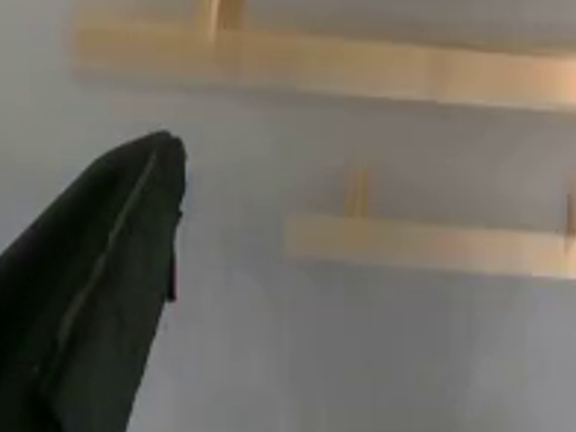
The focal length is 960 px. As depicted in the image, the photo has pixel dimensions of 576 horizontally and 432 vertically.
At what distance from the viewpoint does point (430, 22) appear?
250 millimetres

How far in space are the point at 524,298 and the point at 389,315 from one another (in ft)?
0.283

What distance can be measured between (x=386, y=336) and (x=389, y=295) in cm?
2.6

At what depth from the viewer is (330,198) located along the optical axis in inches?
18.54

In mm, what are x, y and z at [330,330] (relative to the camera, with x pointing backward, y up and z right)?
(-618, -72, 29)

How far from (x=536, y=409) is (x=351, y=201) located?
8.29 inches

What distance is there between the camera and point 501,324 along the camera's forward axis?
596mm

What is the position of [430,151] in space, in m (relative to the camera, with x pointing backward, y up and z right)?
(-0.379, 0.026, 0.057)

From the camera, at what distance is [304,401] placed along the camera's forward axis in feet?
2.020

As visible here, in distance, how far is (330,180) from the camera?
1.436ft

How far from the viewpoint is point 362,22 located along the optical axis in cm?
25.6

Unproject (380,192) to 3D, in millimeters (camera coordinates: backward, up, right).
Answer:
(-446, 11, 43)

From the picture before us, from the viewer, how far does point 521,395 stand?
1.928ft

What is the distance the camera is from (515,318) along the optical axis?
59.4 centimetres

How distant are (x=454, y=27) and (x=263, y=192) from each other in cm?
23.9

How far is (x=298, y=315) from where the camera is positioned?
2.048ft
